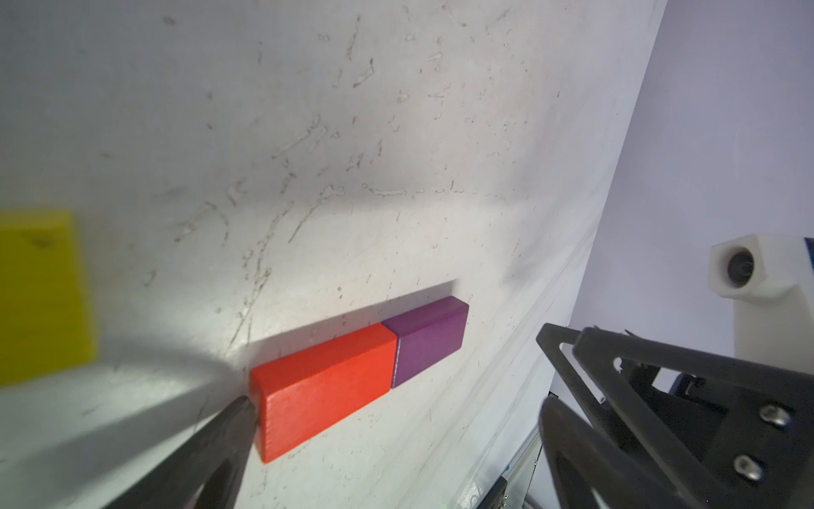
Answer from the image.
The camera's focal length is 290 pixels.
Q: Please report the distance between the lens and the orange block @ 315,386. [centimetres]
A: 10.6 cm.
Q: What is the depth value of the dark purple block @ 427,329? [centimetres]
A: 14.7 cm.
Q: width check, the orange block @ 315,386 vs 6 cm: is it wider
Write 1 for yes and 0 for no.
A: 0
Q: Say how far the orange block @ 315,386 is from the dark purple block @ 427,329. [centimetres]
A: 6.2 cm.
